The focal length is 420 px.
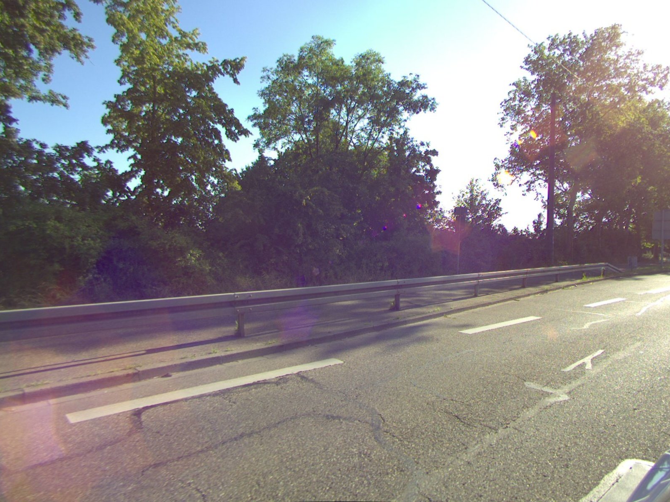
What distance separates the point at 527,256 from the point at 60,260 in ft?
75.3

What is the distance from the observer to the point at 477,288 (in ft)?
39.6

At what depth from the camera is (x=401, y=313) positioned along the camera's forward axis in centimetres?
860

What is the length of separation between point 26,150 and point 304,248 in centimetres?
688

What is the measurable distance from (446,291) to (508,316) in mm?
3296

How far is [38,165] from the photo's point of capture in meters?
8.72

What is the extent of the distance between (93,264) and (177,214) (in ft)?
16.4

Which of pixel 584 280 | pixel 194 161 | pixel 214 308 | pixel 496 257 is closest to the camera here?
pixel 214 308

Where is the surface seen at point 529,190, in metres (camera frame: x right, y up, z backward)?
(15.05, 4.46, -31.64)

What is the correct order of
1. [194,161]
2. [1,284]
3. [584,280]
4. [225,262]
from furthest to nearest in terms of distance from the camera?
1. [584,280]
2. [194,161]
3. [225,262]
4. [1,284]

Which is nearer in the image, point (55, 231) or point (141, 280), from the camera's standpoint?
point (55, 231)

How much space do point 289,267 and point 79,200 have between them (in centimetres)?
557

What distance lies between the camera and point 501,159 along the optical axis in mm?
32659

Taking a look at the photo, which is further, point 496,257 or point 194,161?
point 496,257

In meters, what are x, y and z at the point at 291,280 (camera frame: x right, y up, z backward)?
(-1.21, -0.81, -11.65)

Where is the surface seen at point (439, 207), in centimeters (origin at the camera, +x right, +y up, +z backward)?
(589, 232, -2310)

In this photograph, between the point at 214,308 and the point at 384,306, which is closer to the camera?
the point at 214,308

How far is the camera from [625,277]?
20585mm

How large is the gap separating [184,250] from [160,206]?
688 cm

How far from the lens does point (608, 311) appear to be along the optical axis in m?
9.76

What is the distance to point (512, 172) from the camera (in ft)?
114

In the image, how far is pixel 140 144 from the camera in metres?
14.9

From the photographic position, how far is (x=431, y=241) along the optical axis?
17.1 meters
